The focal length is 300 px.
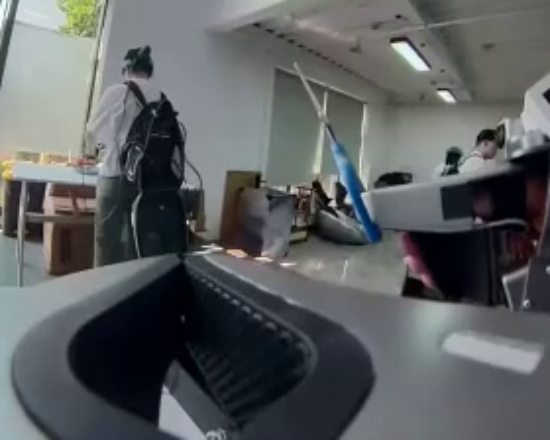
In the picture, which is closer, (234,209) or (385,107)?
(234,209)

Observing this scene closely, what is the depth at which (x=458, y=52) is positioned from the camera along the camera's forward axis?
364.3cm

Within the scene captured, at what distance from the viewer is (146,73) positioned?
1403mm

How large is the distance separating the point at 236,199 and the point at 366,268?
179.9cm

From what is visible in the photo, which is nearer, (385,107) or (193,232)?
(193,232)

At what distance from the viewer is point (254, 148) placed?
3.915 m

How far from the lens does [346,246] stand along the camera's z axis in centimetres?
467.3

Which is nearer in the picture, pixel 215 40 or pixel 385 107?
pixel 215 40

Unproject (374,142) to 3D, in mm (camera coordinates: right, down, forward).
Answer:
(2176, -1550, 6407)

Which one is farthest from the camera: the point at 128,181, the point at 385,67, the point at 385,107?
the point at 385,107

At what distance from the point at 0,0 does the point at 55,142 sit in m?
1.504

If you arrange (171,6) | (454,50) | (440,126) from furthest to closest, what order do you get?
1. (440,126)
2. (454,50)
3. (171,6)

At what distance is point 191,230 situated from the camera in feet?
10.757

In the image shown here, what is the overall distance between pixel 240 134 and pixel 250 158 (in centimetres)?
36.6

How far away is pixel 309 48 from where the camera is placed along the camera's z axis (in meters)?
4.074

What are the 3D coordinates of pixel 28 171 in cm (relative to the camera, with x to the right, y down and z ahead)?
(-148.2, -19.2, 141.0)

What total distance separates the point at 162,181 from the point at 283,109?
10.350 feet

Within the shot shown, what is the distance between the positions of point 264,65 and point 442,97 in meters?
3.675

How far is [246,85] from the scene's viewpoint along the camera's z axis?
11.637ft

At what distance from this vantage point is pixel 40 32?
1752 millimetres

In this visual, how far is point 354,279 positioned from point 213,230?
1.714m

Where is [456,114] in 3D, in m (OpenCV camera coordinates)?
(3.518, -1.698, 5.302)

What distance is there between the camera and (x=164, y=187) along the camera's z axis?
4.856ft
